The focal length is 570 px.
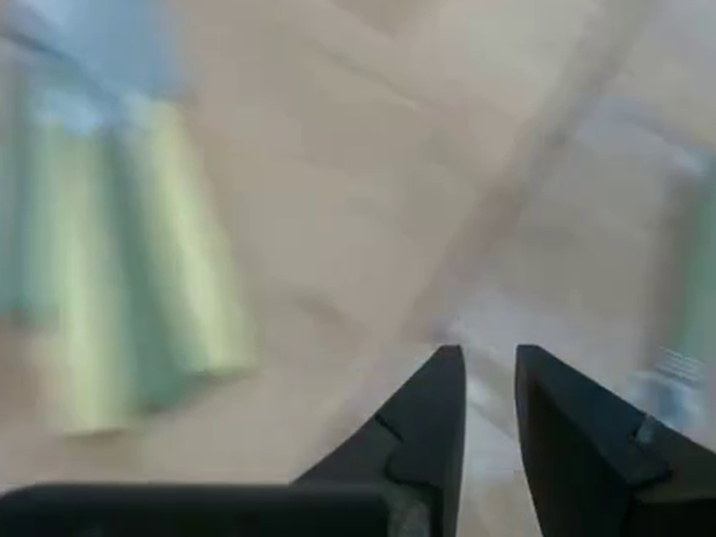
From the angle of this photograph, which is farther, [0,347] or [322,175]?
[322,175]

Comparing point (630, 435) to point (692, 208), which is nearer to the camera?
point (630, 435)

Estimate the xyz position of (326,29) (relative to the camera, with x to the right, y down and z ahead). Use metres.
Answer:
(-0.014, -0.109, 0.265)

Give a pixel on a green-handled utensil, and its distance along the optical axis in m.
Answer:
(702, 275), 0.241 m

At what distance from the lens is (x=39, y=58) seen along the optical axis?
244mm

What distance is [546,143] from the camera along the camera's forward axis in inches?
10.11

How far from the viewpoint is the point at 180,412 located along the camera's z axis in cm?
20.6

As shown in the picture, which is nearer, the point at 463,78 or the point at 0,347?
the point at 0,347

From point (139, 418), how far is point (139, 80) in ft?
0.441

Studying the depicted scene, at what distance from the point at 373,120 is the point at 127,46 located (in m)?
0.105

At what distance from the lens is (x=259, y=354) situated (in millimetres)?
215

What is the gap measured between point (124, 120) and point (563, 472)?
0.719 feet

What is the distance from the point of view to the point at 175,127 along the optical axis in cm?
24.0

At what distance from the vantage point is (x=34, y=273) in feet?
0.710

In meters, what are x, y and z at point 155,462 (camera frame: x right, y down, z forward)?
(-0.067, 0.065, 0.200)

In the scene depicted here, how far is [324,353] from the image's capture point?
8.55 inches

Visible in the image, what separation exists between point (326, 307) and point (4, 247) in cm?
11.5

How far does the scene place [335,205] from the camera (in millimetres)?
237
